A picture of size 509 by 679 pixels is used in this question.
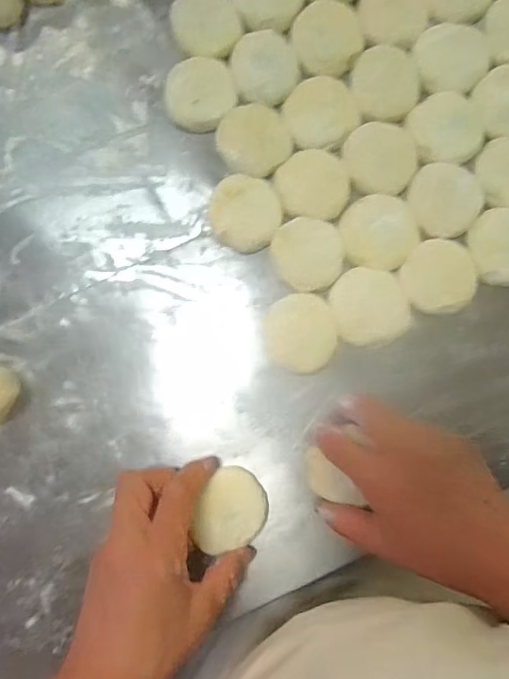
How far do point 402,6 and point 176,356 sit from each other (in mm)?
342

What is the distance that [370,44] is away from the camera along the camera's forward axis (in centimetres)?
39.6

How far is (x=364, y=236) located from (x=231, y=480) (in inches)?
8.56

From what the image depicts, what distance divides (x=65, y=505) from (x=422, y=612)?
0.890 feet

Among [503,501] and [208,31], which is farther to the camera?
[208,31]

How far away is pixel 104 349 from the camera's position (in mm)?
394

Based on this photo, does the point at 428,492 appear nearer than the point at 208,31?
Yes

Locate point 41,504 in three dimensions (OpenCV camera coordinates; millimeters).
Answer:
(-171, 132, 387)

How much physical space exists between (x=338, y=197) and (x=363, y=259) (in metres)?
0.053

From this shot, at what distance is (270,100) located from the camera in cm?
39.2

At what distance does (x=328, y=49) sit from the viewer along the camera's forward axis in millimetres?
394

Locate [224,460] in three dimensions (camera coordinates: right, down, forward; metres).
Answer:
(-0.024, 0.097, 0.386)

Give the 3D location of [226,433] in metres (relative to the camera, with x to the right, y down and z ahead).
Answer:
(-0.023, 0.076, 0.388)

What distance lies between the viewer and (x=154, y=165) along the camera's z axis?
40.5cm

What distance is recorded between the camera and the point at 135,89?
40.9cm

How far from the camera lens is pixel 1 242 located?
0.399m

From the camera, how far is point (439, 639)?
0.801ft

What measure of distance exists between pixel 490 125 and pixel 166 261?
0.281 m

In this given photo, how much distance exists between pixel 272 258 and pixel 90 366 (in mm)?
172

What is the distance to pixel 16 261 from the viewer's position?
1.309 feet
